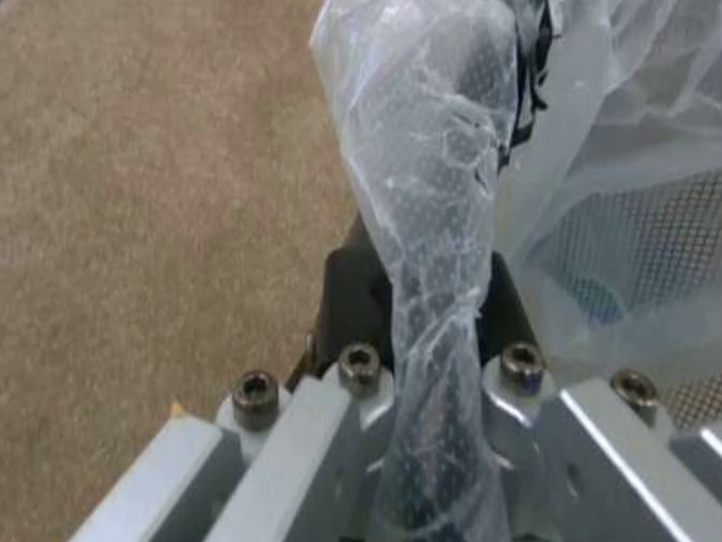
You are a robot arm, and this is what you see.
Q1. What's the distance to pixel [122, 27] from the camera position (inches)? Return JSON.
A1. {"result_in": 21.7}

Q2. Which sits closer to the camera, pixel [37, 318] or pixel [89, 3], in this frame? Return JSON.
A2. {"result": "pixel [37, 318]"}

Q3. Please tell me the depth of pixel [116, 101] as seen from the camera. In inches, please. Return JSON.
A3. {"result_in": 19.7}

Q4. From where this photo was taken, how far away is pixel [91, 358] (inches)? Return JSON.
A4. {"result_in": 14.9}

Q5. If I'm looking through this camera, how far away is pixel [144, 208] (inches)? Return JSON.
A5. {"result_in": 17.9}

Q6. Please report the distance between the lens and pixel [618, 38]. In inches, please. Return JSON.
A6. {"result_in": 5.2}

